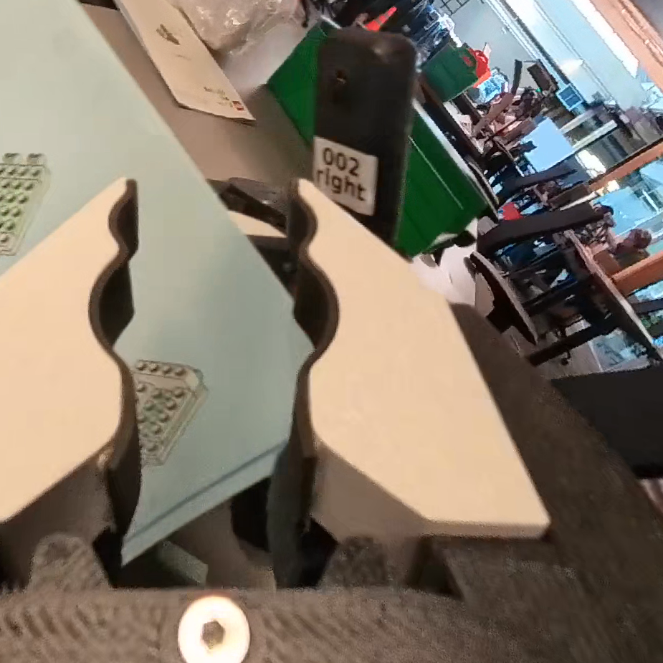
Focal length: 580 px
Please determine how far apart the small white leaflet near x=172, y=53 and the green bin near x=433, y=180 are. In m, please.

0.302 meters

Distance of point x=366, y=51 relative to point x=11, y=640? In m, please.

0.238 meters

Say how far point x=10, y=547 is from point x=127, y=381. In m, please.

0.024 meters

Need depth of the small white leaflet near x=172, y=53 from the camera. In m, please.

0.492 meters

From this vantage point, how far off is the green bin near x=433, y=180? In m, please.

0.628 meters

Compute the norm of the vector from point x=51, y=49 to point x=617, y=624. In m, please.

0.174 meters

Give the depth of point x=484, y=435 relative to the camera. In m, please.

0.081 meters

